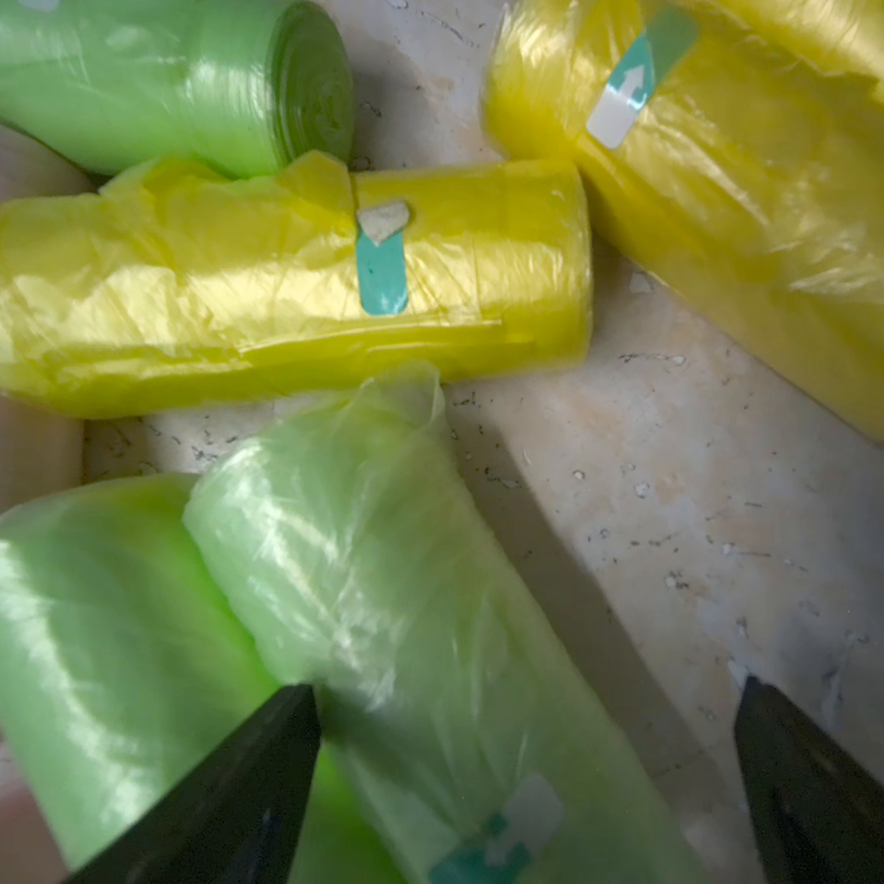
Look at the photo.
* **the yellow roll @ (163, 292) L/R of the gripper:** left
* **the green roll @ (104, 642) distance from fingertips:** 8 centimeters
* **jaw tip to the teal-and-white sticker @ (669, 34) distance:** 13 centimeters
* **forward end effector travel left to the yellow roll @ (163, 292):** 4 centimeters
* **sideways move to the teal sticker @ (380, 259):** left 3 centimeters
